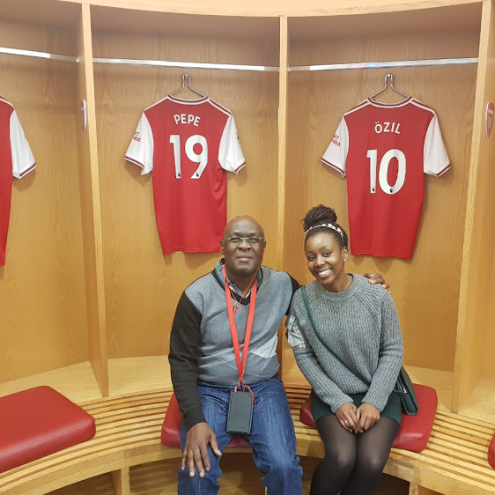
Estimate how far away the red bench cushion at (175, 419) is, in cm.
198.3
